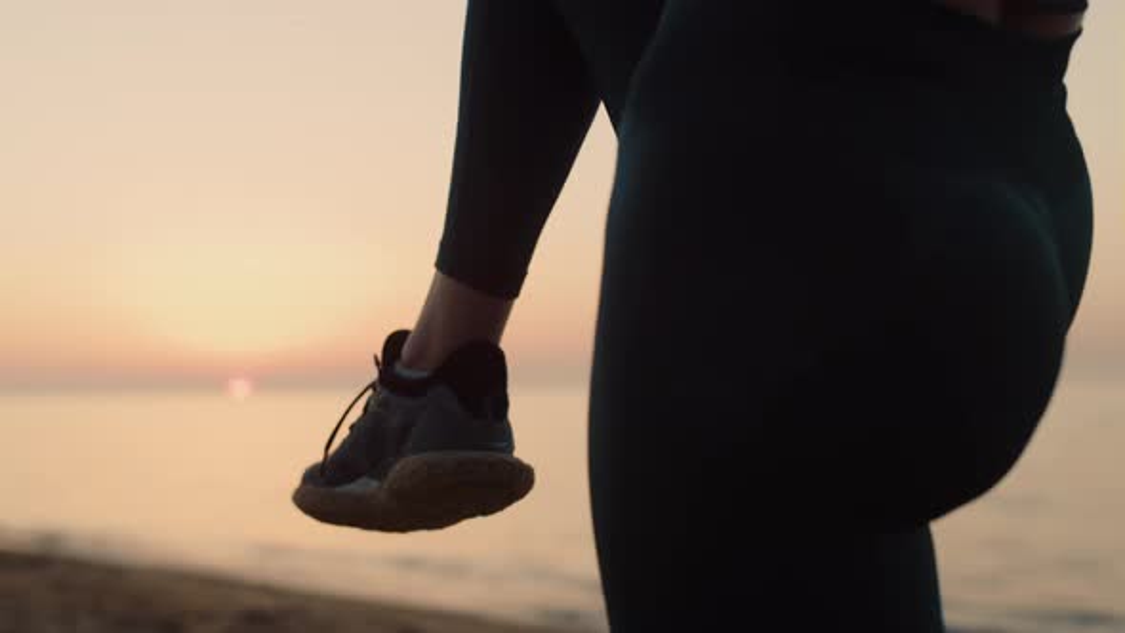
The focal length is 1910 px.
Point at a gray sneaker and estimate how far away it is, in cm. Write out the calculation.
Position in the image: (422, 449)
Endpoints: (306, 513), (506, 399)
Span in the image = sqrt((506 - 306)^2 + (513 - 399)^2) = 230 px
Physical span: about 16.2 cm
Depth = focal length * physical span / span in the image = 1910 * 16.2 / 230 = 134.5 cm
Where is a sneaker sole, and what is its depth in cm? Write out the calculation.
Position in the image: (424, 492)
Endpoints: (304, 511), (534, 475)
Span in the image = sqrt((534 - 304)^2 + (511 - 475)^2) = 233 px
Physical span: about 16.2 cm
Depth = focal length * physical span / span in the image = 1910 * 16.2 / 233 = 132.8 cm
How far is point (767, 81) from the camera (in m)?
0.879
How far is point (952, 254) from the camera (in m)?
0.863
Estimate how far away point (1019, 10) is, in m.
0.922
